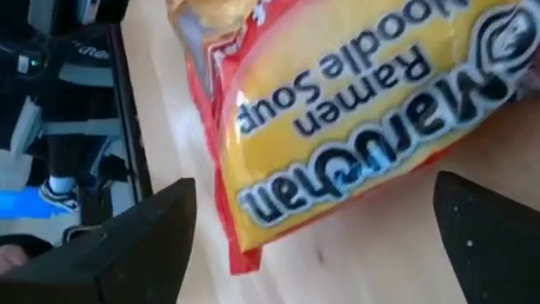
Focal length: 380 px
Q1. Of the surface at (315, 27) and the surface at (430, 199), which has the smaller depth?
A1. That's the surface at (315, 27).

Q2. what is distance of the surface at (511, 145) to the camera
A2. Its depth is about 0.103 meters.

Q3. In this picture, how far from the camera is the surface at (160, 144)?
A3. Around 0.280 meters.

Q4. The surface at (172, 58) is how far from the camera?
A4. Somewhere near 0.282 meters.

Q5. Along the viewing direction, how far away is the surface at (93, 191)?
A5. The camera is 0.278 meters from the surface at (93, 191).

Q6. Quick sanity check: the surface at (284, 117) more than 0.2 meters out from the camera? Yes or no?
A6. no

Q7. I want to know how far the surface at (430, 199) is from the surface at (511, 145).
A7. roughly 0.028 meters

